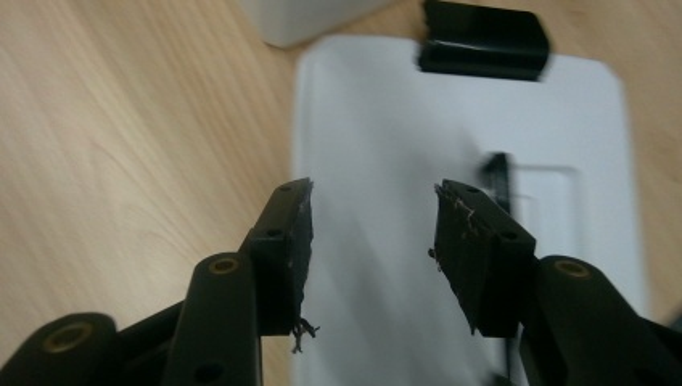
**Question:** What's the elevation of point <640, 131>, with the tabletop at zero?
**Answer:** About 0 millimeters

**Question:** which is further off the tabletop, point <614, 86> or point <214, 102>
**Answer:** Point <614, 86>

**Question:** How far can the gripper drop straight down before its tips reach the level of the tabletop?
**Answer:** About 66 millimeters

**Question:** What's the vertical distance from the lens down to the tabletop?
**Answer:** About 174 millimeters

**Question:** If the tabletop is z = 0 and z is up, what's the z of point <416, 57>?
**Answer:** About 28 millimeters

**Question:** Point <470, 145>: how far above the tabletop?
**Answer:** About 27 millimeters

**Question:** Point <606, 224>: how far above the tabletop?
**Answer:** About 23 millimeters

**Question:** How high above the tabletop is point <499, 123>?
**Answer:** About 27 millimeters

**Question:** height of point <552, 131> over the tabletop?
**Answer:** About 26 millimeters

